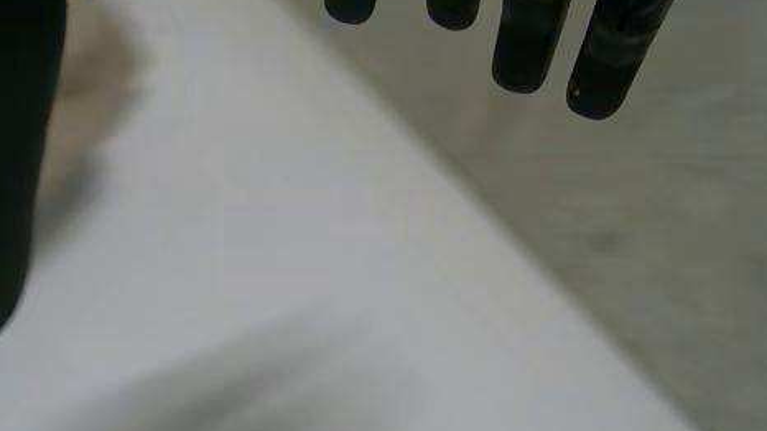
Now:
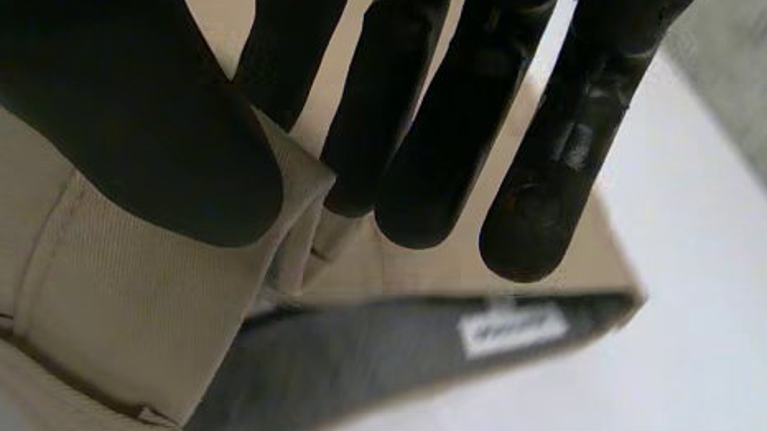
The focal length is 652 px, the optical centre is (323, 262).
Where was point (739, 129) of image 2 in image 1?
[610, 324]
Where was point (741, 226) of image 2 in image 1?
[626, 421]
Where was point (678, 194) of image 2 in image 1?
[560, 403]
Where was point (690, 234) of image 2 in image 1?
out of view
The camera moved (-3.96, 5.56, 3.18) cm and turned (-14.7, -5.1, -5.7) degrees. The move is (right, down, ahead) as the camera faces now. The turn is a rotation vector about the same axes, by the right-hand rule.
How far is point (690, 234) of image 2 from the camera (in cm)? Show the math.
In image 1: out of view, so can't triangulate
Estimated depth ≈ 50.2 cm
